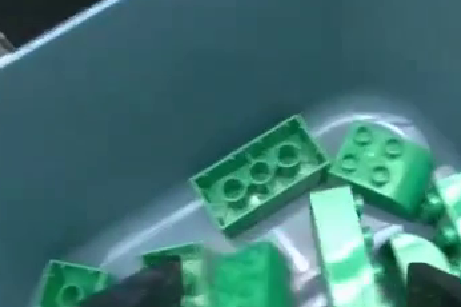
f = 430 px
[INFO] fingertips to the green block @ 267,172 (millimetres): 118
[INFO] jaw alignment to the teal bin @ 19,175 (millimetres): 111 to the left; 7 up
